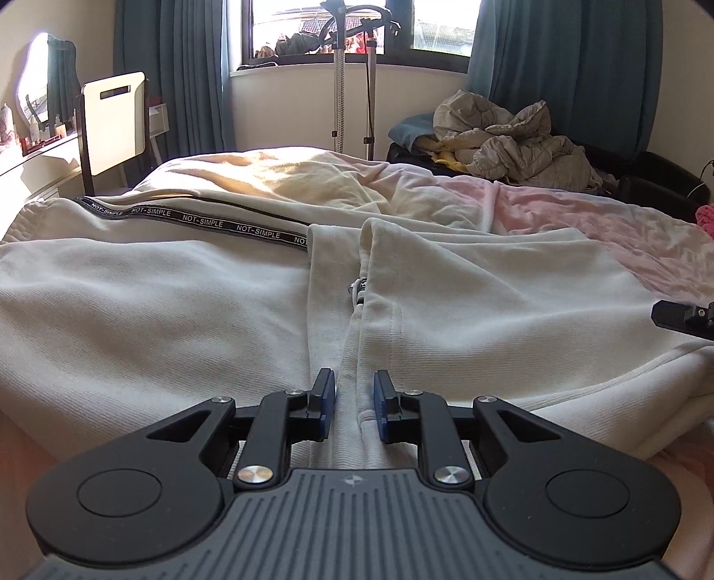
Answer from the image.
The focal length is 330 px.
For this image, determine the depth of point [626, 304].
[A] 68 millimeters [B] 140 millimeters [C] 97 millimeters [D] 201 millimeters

[D] 201 millimeters

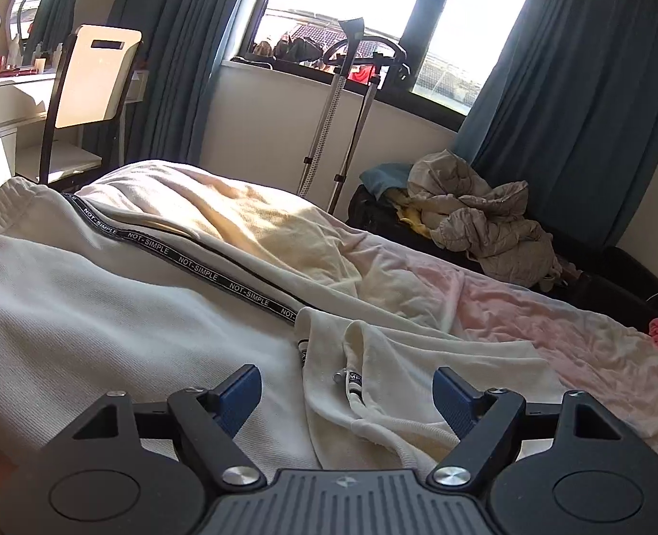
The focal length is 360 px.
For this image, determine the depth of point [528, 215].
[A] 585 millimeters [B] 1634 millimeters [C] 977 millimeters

[B] 1634 millimeters

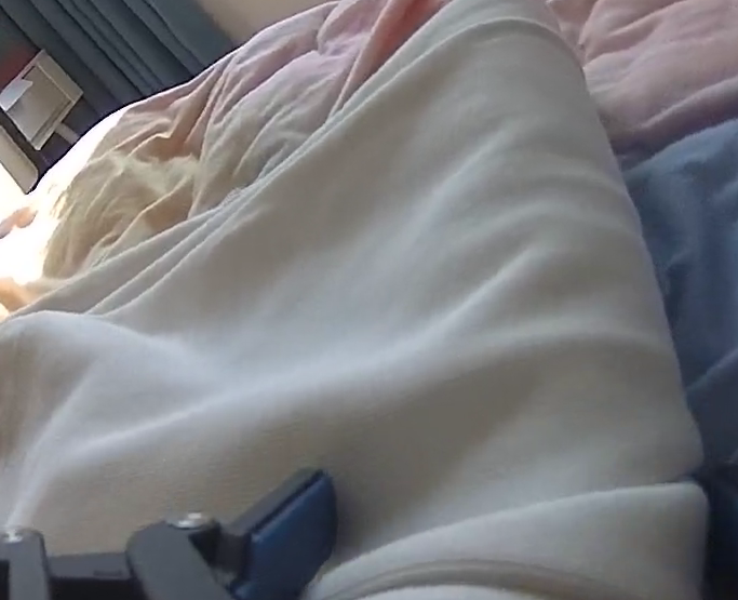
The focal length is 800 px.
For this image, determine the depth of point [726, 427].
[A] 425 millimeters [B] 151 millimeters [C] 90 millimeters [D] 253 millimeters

[B] 151 millimeters

